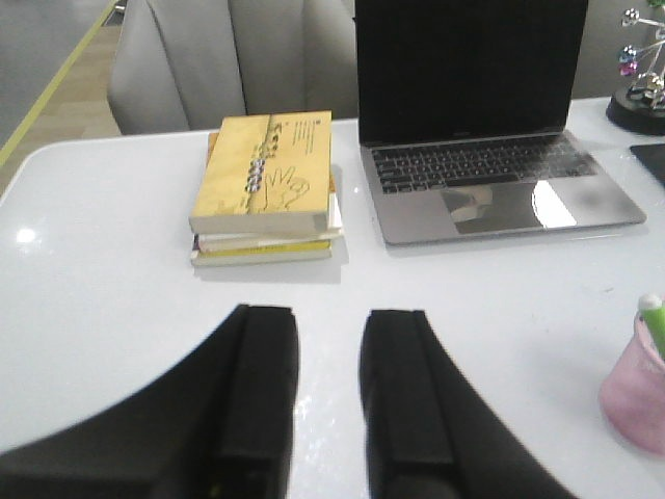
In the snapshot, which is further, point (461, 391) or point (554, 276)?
point (554, 276)

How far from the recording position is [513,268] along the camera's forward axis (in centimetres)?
54.7

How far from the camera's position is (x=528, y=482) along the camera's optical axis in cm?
6.6

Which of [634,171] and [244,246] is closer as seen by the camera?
[244,246]

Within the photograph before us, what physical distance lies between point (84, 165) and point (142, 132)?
0.227 metres

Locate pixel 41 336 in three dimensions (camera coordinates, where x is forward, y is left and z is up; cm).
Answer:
(49.9, 28.4, -10.7)

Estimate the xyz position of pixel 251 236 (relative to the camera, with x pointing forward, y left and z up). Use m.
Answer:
(0.548, 0.088, -0.011)

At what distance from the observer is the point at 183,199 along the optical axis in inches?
25.94

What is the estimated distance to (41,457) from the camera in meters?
0.061

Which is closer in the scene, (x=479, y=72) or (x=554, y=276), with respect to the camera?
(x=554, y=276)

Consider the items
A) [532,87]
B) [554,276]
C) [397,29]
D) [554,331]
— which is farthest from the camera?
[532,87]

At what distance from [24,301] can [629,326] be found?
0.602m

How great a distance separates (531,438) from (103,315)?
0.412m

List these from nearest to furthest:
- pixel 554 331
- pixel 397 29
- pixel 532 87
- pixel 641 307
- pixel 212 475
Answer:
pixel 212 475
pixel 641 307
pixel 554 331
pixel 397 29
pixel 532 87

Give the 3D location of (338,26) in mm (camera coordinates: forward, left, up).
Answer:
(950, -9, 371)

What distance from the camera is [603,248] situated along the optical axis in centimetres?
56.6

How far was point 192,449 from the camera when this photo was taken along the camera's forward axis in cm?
6.7

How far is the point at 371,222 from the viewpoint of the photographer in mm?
611

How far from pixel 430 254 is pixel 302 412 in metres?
0.229

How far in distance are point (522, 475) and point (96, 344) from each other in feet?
1.634

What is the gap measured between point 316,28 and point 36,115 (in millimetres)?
2168

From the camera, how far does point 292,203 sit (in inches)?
21.03

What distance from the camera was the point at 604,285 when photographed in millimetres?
525
